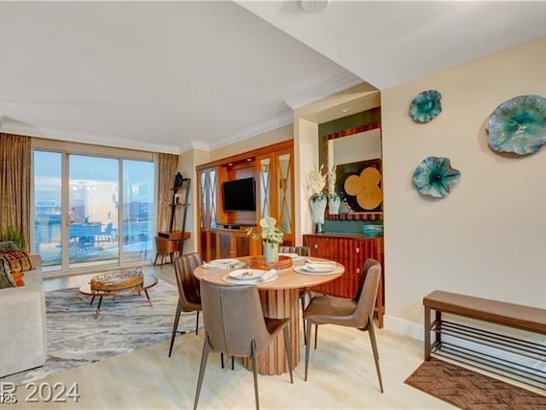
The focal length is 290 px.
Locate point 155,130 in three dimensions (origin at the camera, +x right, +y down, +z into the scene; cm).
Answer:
(-224, -141, 545)

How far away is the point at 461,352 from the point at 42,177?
708 centimetres

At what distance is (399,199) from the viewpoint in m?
2.92

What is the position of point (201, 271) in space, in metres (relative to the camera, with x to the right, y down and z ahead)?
(-0.57, 0.53, 2.28)

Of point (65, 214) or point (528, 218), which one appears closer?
point (528, 218)

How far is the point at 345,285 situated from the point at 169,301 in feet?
7.75

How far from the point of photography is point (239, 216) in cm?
562

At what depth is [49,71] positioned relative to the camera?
3.06 metres

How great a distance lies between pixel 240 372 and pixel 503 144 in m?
2.70

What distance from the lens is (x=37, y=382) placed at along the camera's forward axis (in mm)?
2126

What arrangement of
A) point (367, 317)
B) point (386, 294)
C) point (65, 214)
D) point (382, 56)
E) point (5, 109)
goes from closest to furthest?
1. point (367, 317)
2. point (382, 56)
3. point (386, 294)
4. point (5, 109)
5. point (65, 214)

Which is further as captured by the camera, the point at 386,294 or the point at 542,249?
the point at 386,294

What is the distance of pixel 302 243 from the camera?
3.74 meters

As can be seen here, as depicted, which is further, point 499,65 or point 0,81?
point 0,81

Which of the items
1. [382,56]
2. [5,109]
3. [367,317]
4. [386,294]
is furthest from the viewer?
[5,109]

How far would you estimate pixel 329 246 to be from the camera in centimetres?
339

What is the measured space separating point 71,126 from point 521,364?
6.81 metres

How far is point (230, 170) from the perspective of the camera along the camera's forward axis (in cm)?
565

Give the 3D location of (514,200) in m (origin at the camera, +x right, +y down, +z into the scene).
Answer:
(1.87, -0.03, 2.24)

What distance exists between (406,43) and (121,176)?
620cm

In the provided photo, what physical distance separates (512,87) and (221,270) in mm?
2681

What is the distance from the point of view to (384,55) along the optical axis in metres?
2.38

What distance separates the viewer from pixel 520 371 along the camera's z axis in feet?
7.08
